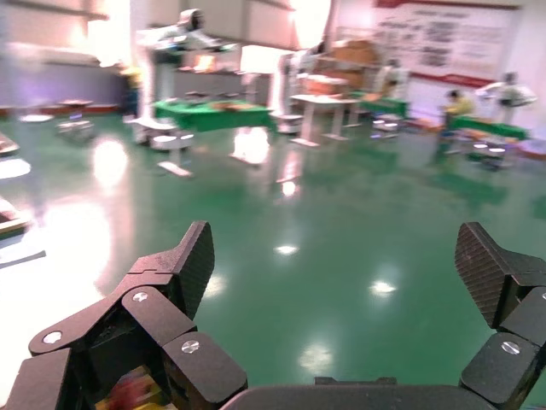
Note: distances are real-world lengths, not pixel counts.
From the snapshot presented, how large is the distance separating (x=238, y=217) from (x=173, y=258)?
287.9cm

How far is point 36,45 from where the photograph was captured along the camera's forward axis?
5.002m

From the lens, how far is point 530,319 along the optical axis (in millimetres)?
82

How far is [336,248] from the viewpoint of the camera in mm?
2609

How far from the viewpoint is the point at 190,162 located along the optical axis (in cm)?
409.6

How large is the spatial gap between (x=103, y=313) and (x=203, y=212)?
9.749 ft

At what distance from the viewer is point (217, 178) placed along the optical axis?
3.731 meters

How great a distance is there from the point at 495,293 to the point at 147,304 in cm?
10.0

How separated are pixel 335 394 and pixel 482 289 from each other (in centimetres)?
8.0

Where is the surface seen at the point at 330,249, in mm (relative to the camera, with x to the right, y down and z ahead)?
(412, 318, 2606)

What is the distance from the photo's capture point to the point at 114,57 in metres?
5.491

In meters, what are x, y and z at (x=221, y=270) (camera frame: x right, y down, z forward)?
(-0.312, 0.405, 2.343)

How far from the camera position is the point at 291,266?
2400 millimetres

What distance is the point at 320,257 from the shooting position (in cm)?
250.9

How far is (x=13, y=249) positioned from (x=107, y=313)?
2.100 metres

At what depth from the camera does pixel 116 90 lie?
5694 millimetres

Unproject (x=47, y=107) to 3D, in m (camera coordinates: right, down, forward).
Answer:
(-3.013, -1.312, 5.308)
